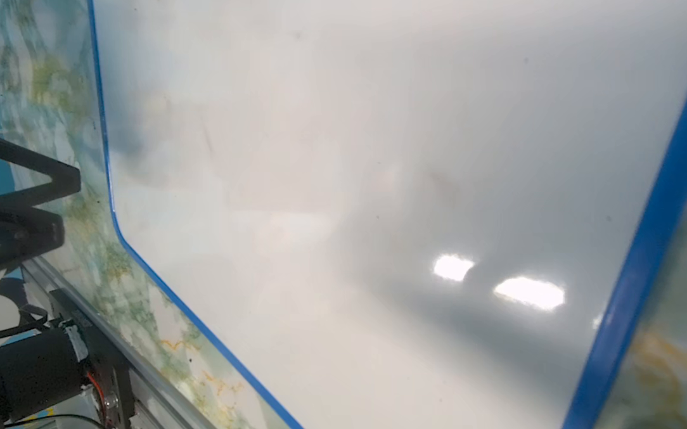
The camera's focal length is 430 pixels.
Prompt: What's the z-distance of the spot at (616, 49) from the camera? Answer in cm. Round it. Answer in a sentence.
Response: Seen from the camera, the spot at (616, 49) lies at a depth of 7 cm.

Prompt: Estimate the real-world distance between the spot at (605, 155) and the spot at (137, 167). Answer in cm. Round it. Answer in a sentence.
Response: The distance separating the spot at (605, 155) and the spot at (137, 167) is roughly 23 cm.

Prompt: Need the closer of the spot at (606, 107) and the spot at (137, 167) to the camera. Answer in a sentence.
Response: The spot at (606, 107) and the spot at (137, 167) differ in depth, and the closer of them is the spot at (606, 107).

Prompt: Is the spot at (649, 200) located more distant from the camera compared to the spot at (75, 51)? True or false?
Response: false

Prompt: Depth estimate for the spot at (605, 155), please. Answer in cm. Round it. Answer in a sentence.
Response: The spot at (605, 155) is at a depth of 8 cm.

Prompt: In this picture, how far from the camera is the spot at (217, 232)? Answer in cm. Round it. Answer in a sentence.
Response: The spot at (217, 232) appears at a camera distance of 19 cm.

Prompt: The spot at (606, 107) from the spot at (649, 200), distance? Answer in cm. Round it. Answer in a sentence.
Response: The distance of the spot at (606, 107) from the spot at (649, 200) is about 2 cm.

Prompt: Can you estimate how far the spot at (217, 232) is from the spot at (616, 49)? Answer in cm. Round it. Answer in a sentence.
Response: Measured point to point, the spot at (616, 49) and the spot at (217, 232) are 16 cm apart.

